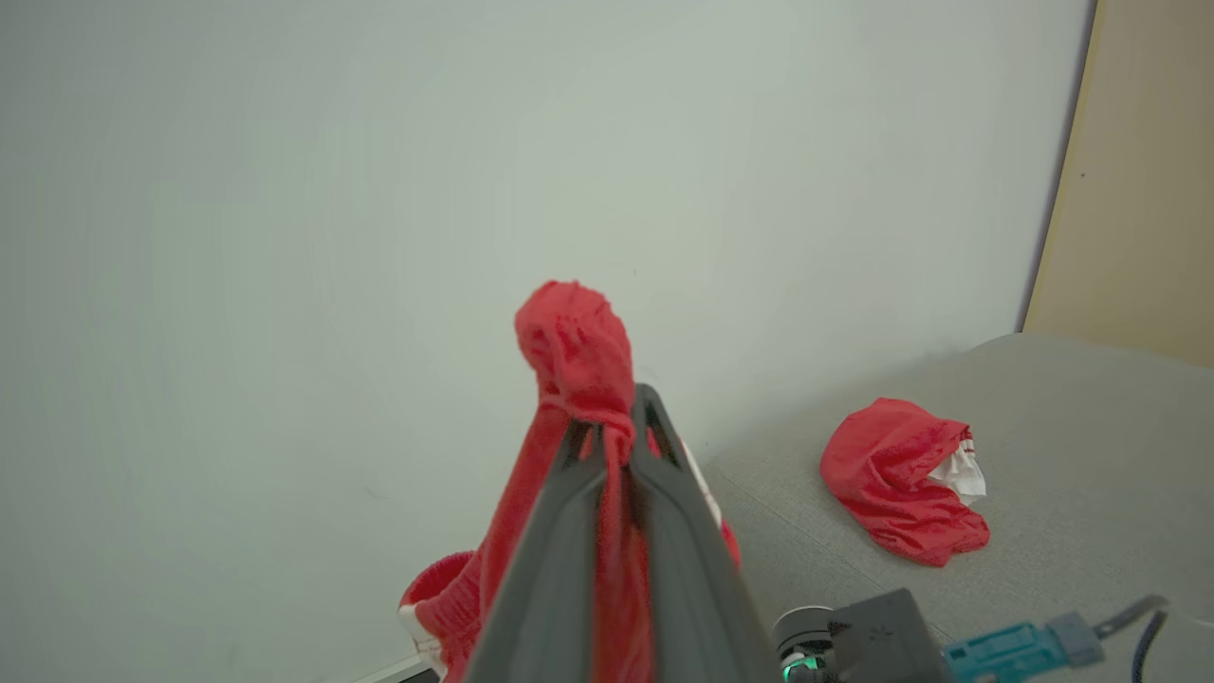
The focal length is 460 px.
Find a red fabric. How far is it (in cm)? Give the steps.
Location: (892, 442)
Edge pixels: (885, 547), (938, 418)
Apparent span = √((938 - 885)² + (547 - 418)²) = 139 px
Actual span ≈ 15.5 cm
Depth = focal length × actual span / apparent span = 460 × 15.5 / 139 = 51.3 cm
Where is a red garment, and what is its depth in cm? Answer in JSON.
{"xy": [566, 323], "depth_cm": 8.9}
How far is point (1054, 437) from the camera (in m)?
0.622
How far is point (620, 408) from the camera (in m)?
0.092
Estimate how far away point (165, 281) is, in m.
0.435
